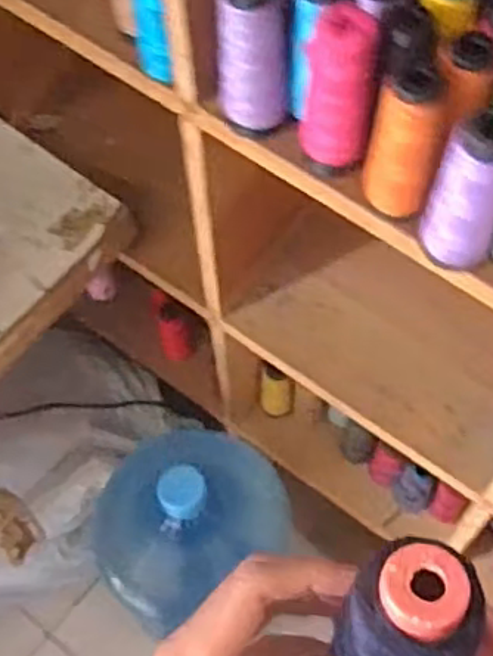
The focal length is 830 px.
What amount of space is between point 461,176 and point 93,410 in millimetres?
903

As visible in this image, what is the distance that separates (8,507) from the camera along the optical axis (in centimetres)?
102.6

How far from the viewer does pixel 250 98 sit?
560 mm

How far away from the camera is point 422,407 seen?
85.6cm

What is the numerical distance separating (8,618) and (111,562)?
0.280m

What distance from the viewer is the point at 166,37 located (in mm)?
570

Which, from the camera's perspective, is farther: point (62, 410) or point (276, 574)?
point (62, 410)

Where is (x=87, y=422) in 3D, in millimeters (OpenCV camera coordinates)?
(-233, 141, 1278)

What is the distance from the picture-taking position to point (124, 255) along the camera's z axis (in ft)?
2.927

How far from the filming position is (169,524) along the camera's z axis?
1059mm

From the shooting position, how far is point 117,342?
1.265 meters

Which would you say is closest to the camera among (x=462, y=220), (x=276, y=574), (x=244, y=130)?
(x=276, y=574)

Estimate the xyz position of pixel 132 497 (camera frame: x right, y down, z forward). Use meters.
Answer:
(-0.153, 0.232, 1.163)

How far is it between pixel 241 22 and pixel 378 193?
13.7cm

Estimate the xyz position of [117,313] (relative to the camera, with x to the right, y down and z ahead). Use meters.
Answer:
(-0.184, -0.022, 1.239)

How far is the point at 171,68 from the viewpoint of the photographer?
23.09 inches

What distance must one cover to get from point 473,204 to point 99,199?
19.51 inches

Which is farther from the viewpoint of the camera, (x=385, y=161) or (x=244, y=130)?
(x=244, y=130)

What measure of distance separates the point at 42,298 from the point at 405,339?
36.9 centimetres

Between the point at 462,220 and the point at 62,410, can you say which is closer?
the point at 462,220

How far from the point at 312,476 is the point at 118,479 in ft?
0.875

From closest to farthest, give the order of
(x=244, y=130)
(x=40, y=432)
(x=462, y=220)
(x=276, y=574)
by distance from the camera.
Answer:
(x=276, y=574) < (x=462, y=220) < (x=244, y=130) < (x=40, y=432)

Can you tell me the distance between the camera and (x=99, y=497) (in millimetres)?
1181
